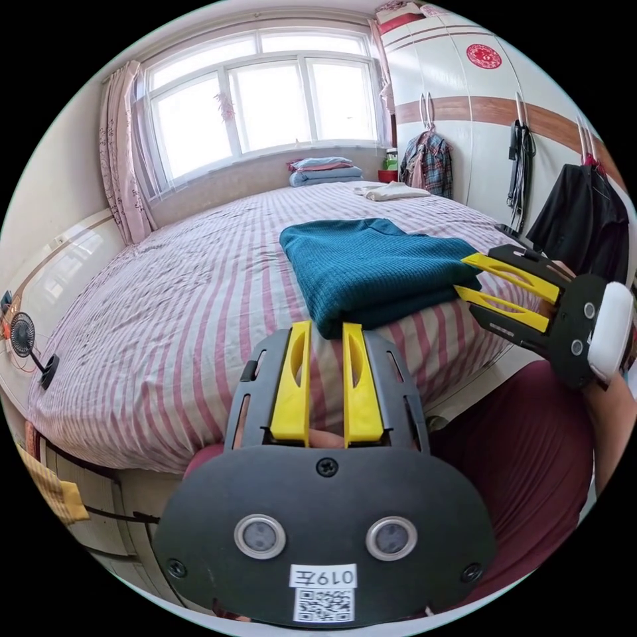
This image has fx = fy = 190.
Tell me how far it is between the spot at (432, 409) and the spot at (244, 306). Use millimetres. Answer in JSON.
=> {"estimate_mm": 1226}
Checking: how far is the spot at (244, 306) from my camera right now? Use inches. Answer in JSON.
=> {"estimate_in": 15.2}
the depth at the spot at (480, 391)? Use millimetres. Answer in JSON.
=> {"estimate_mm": 974}
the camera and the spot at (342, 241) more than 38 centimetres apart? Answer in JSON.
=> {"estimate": true}
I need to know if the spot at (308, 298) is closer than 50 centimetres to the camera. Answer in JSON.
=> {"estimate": true}
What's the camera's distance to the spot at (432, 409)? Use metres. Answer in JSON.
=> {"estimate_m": 0.997}
